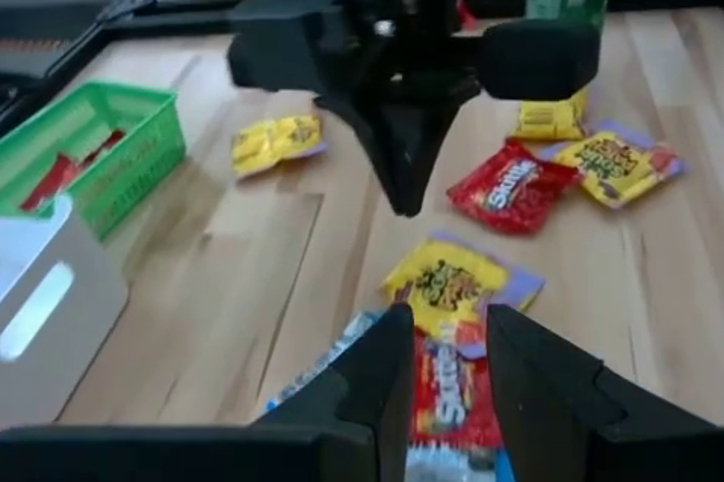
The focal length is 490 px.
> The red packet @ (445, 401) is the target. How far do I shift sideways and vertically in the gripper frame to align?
right 9mm; down 108mm
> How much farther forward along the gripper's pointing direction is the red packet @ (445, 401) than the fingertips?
110mm
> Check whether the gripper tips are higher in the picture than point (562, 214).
no
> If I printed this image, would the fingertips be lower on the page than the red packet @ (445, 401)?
no
